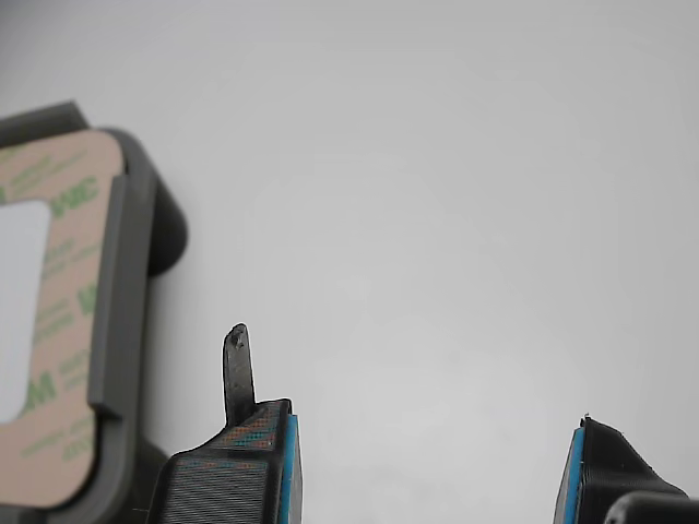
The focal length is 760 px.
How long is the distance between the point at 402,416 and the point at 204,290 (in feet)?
0.35

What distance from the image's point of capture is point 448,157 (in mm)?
345

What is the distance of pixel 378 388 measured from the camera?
0.983ft

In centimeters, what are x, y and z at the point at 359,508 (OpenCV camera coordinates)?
(0.0, 8.7, 27.6)

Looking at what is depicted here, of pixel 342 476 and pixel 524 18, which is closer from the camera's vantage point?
pixel 342 476

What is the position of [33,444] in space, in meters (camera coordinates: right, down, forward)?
(-0.118, 0.060, 0.241)

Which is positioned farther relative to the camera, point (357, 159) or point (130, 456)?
point (357, 159)

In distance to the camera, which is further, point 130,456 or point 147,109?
point 147,109

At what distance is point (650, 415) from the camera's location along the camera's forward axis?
0.28m

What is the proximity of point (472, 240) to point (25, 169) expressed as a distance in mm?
200

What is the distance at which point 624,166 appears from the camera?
13.02 inches

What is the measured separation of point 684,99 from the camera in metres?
0.34

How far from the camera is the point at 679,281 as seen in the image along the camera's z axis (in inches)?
11.83

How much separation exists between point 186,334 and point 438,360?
0.11 metres

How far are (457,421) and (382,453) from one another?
0.103ft

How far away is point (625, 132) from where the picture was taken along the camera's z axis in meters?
0.34

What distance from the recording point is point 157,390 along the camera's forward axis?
31.3 centimetres
